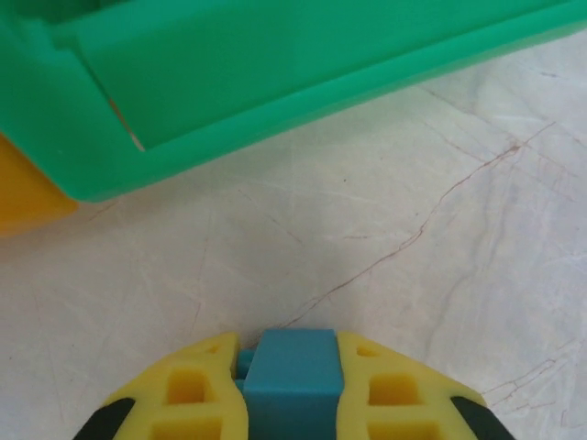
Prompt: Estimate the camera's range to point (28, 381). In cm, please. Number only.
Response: 9.6

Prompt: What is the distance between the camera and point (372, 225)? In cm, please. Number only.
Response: 10.0

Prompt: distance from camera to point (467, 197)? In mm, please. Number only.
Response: 102

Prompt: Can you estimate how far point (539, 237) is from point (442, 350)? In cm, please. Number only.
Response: 4.3

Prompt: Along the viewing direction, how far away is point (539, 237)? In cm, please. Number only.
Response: 10.3

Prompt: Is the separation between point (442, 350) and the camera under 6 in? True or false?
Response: true

